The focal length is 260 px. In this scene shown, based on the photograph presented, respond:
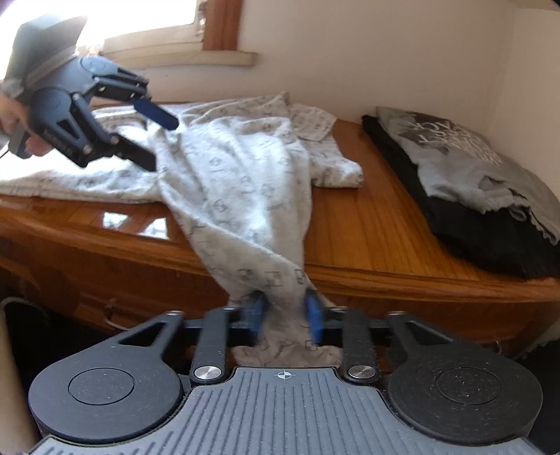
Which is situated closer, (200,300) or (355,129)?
(200,300)

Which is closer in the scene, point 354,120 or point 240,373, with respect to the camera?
point 240,373

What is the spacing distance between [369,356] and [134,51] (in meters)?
0.780

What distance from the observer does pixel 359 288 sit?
16.6 centimetres

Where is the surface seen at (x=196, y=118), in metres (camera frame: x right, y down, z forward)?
(-0.124, -0.161, 0.319)

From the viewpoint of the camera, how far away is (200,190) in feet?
0.613

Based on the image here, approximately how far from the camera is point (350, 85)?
0.449 meters

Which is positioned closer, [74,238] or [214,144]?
[74,238]

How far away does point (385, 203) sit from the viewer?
24.6cm

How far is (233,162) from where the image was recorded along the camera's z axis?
0.690 feet

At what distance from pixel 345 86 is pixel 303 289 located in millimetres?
474

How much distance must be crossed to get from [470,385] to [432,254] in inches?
6.66

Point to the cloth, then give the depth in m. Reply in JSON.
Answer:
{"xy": [238, 182], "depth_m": 0.191}

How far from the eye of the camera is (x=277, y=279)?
0.404ft

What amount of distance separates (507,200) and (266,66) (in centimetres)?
46.7

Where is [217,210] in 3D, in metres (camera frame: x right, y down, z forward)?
(-0.047, -0.017, 0.171)

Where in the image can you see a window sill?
(182,60)

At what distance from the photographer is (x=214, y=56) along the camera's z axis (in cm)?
39.1

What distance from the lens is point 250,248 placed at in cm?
12.5
